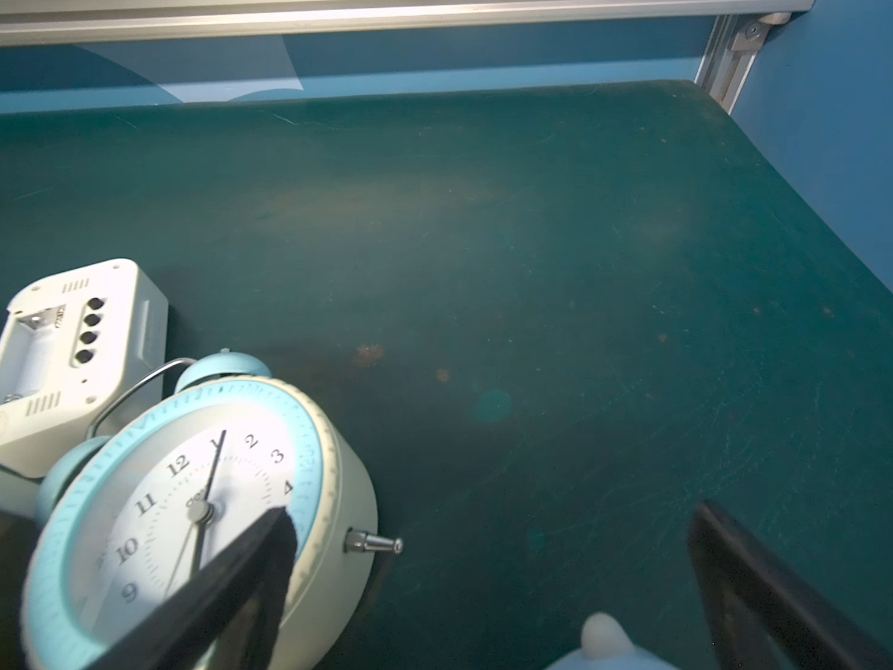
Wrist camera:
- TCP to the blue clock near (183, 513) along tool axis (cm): 2.2
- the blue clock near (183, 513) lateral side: left
